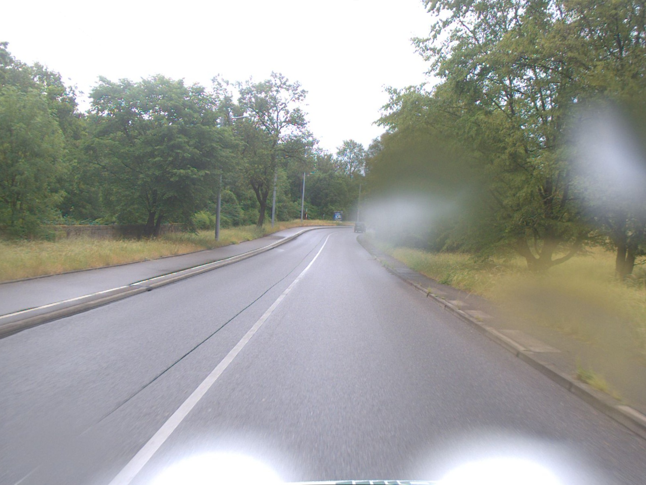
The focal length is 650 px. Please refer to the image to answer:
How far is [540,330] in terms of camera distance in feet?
35.4

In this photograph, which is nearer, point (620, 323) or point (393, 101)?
point (620, 323)

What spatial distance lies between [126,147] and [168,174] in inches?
115

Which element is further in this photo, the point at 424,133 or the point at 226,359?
the point at 424,133

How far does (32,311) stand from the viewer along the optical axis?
1194cm

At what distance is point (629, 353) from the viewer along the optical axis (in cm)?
834

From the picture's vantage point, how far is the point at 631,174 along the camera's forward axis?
60.6ft

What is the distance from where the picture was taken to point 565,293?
12.2 m

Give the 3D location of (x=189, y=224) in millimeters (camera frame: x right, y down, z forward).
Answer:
(-9298, -1197, 46128)

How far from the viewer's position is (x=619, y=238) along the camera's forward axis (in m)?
22.2

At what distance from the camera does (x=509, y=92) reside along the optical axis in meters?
25.9

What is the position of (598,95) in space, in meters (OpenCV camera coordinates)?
(7.87, -4.00, 18.26)

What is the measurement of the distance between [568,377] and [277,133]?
62.5m

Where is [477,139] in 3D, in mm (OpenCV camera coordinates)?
(5572, -3561, 23313)

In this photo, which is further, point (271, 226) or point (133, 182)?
point (271, 226)

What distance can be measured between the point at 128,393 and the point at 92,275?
545 inches

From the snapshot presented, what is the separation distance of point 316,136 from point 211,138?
99.8ft

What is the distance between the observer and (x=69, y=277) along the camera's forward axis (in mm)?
18230

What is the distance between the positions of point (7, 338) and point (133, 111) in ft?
111

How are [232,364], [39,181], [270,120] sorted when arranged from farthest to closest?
1. [270,120]
2. [39,181]
3. [232,364]

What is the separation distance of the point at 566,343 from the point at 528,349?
0.89m

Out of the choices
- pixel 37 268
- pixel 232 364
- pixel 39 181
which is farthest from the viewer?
pixel 39 181

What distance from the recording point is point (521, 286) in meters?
13.6
